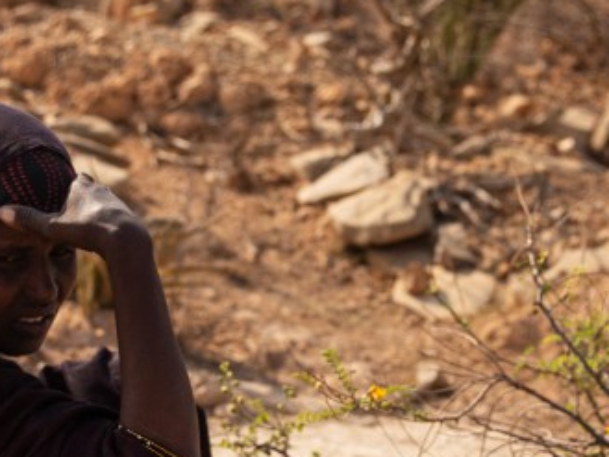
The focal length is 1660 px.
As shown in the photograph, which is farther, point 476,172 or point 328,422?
point 476,172

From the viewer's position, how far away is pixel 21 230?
6.99ft

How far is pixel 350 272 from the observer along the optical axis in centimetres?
565

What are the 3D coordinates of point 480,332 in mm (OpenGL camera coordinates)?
(543, -320, -5118)

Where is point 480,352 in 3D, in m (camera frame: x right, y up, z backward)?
(0.52, -0.37, -4.90)

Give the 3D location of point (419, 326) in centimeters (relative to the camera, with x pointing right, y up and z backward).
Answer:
(36, -31, -527)

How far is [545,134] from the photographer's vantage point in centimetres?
721

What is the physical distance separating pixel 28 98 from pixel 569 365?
13.6 feet

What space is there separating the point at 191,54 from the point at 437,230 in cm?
220

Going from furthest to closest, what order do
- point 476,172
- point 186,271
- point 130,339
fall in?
point 476,172
point 186,271
point 130,339

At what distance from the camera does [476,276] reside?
5.49 meters

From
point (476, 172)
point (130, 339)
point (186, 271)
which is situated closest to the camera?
point (130, 339)

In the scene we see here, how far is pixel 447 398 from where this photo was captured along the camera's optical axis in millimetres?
4656

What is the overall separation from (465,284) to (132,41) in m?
2.93

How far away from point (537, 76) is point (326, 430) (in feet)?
15.5

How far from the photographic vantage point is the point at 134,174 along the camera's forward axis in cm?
622

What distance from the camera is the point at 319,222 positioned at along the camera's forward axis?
5.98 m

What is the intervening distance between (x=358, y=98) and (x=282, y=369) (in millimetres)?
2688

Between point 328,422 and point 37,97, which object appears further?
point 37,97

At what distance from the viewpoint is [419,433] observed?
168 inches

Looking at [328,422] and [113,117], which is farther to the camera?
[113,117]

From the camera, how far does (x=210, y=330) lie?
16.2 ft

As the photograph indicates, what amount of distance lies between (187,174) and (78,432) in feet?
13.9
